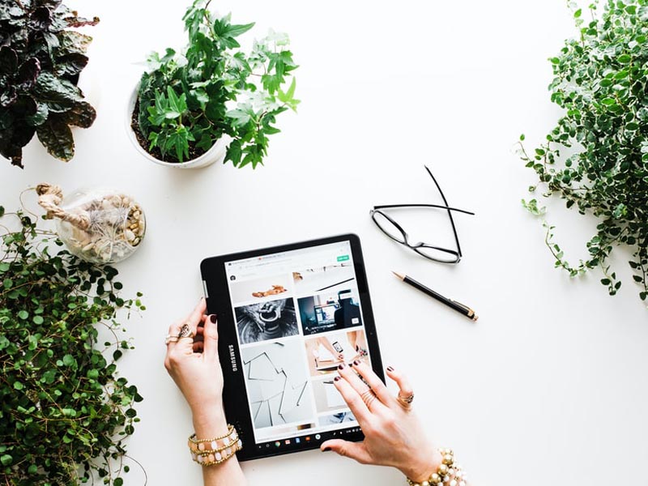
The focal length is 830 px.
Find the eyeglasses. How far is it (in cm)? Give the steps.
Pixel: (419, 246)
Edges: (371, 210), (460, 246)
Size in the image = √((460 − 371)² + (246 − 210)²) = 96 px
Actual size ≈ 13.2 cm
Depth = focal length × actual size / size in the image = 830 × 13.2 / 96 = 114.1 cm
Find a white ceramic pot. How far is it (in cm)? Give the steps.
Pixel: (190, 164)
Edges: (126, 126), (222, 161)
Size in the image = √((222 − 126)² + (161 − 126)²) = 102 px
Actual size ≈ 13.3 cm
Depth = focal length × actual size / size in the image = 830 × 13.3 / 102 = 108.2 cm
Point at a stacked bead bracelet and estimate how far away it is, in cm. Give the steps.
Pixel: (215, 448)
Edges: (191, 454), (242, 442)
Size in the image = √((242 − 191)² + (454 − 442)²) = 52 px
Actual size ≈ 6.9 cm
Depth = focal length × actual size / size in the image = 830 × 6.9 / 52 = 110.1 cm
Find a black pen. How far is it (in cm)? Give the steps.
Pixel: (439, 297)
Edges: (392, 271), (478, 317)
Size in the image = √((478 − 392)² + (317 − 271)²) = 98 px
Actual size ≈ 13.1 cm
Depth = focal length × actual size / size in the image = 830 × 13.1 / 98 = 110.9 cm
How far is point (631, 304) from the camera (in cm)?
113.3
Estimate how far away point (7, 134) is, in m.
1.011
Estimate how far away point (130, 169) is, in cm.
115.1
